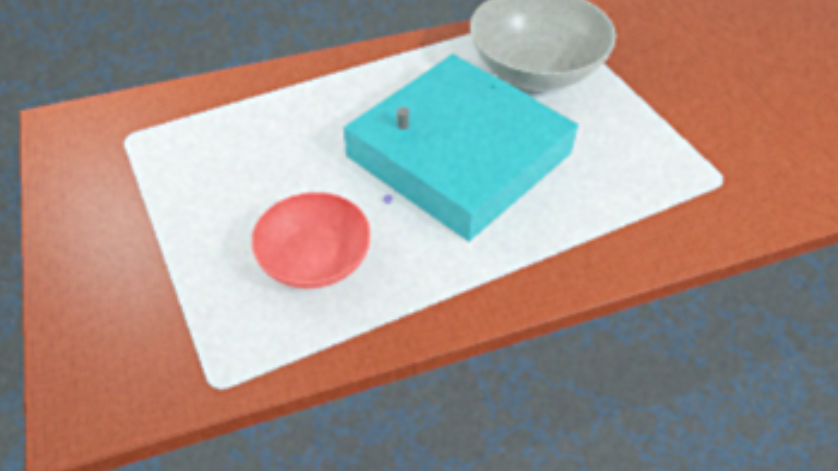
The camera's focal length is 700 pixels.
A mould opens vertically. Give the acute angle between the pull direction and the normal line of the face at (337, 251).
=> 3°.
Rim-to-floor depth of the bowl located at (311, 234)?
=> 3.0 centimetres.
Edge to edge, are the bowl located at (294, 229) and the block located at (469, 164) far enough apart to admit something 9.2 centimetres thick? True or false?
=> False.
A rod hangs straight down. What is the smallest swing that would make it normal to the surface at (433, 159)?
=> 0°.
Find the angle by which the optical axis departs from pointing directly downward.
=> 40°.
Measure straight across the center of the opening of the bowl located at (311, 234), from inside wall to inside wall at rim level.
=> 11.7 centimetres.
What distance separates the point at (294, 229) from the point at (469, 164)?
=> 20.2 centimetres.
